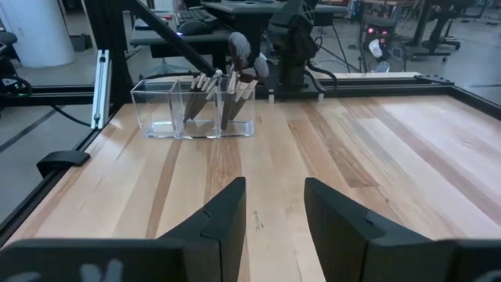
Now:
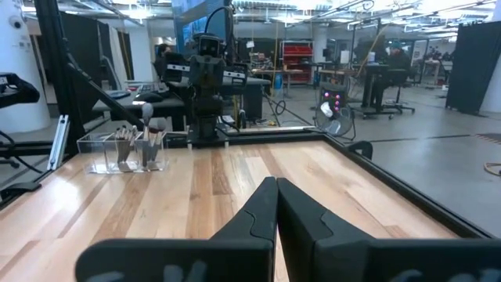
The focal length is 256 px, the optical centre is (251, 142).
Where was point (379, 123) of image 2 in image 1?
[430, 66]
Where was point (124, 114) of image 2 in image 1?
[184, 50]
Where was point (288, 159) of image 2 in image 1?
[421, 124]
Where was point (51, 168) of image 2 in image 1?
[96, 126]
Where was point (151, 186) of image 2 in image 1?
[246, 164]
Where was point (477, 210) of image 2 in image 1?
out of view
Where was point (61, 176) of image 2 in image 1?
[112, 140]
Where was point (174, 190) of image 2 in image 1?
[284, 174]
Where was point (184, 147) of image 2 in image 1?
[261, 99]
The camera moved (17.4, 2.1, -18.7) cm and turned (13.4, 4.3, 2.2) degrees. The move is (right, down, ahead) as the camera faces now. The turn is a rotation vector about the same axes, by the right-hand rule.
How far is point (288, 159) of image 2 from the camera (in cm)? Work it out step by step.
Same point in image 1: (421, 124)
Lens distortion: small
Corrected for the turn = (421, 124) rotated by (-13.4, -4.3, -2.2) degrees = (396, 178)
Parallax in x = 396 - 288 = 108 px
Pixels from centre = 396 - 251 = 145 px
Depth = (focal length * move right - pixels from centre * move ahead) / parallax = (256 * 17.4 - 145 * (-18.7)) / 108 = (4454.4 - (-2711.5)) / 108 = 7165.9 / 108 = 66.4 cm
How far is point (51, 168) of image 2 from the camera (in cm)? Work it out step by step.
Same point in image 1: (96, 126)
Lens distortion: small
Corrected for the turn = (96, 126) rotated by (-13.4, -4.3, -2.2) degrees = (66, 194)
Parallax in y = 194 - 168 = 26 px
Pixels from centre = 194 - 142 = 52 px
Depth = (focal length * move down - pixels from centre * move ahead) / parallax = (256 * 2.1 - 52 * (-18.7)) / 26 = (537.6 - (-972.4)) / 26 = 1510 / 26 = 58.1 cm
